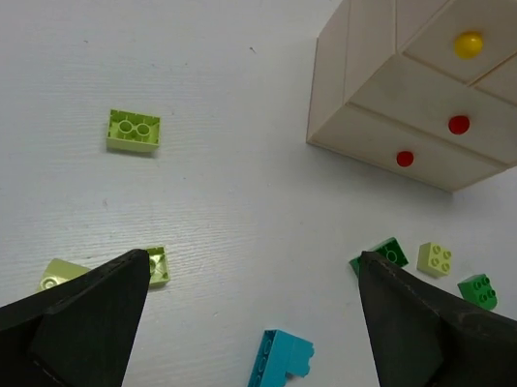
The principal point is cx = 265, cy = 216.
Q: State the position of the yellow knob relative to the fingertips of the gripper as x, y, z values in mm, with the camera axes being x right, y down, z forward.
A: (155, -143, 127)
